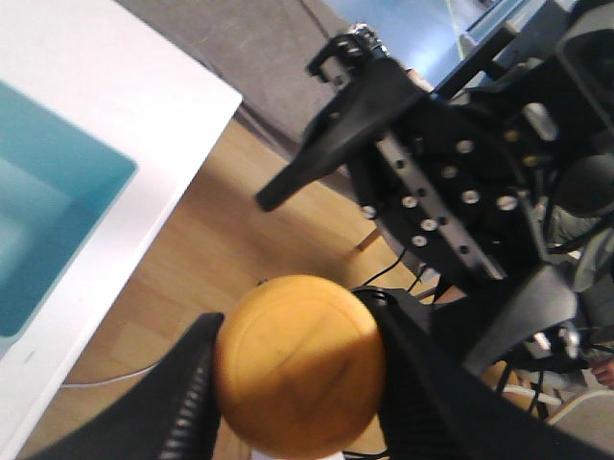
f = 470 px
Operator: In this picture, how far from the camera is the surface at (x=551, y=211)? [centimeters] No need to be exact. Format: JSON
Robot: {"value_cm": 22}
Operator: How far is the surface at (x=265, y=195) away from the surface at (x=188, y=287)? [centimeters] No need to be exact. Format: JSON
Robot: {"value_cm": 113}
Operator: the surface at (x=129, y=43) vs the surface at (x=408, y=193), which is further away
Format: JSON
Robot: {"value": "surface at (x=129, y=43)"}
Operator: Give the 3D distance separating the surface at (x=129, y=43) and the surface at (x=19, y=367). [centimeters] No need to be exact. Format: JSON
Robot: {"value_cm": 53}
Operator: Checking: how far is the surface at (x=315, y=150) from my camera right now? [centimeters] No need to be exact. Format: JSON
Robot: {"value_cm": 18}
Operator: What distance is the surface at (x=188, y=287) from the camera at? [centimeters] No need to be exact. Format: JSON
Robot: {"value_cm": 126}
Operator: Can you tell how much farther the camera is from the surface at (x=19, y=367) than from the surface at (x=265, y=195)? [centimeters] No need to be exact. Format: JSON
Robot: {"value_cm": 22}
